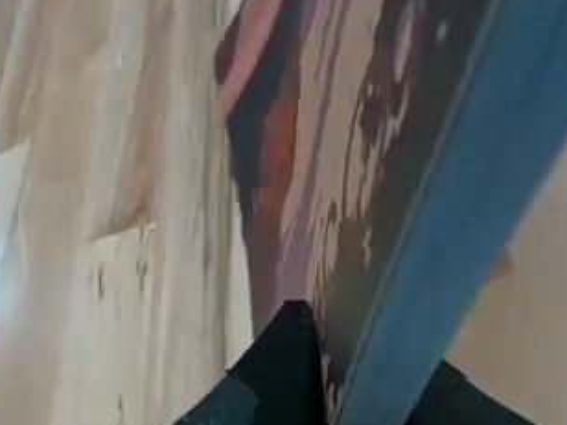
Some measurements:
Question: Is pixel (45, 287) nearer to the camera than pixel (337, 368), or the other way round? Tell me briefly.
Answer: That would be pixel (337, 368).

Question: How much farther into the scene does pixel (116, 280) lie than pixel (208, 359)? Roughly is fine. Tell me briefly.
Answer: Pixel (116, 280) sits 39 millimeters further back.

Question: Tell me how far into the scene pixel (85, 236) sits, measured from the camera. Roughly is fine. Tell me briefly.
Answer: Roughly 267 millimeters from the viewpoint.

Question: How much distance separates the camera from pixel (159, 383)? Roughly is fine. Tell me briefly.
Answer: Close to 212 millimeters.

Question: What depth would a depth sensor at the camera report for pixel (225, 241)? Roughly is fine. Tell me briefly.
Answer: Approximately 227 millimeters.

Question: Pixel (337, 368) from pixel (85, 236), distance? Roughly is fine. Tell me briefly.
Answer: They're about 217 millimeters apart.

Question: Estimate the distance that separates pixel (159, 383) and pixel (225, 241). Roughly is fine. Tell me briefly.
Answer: approx 57 millimeters

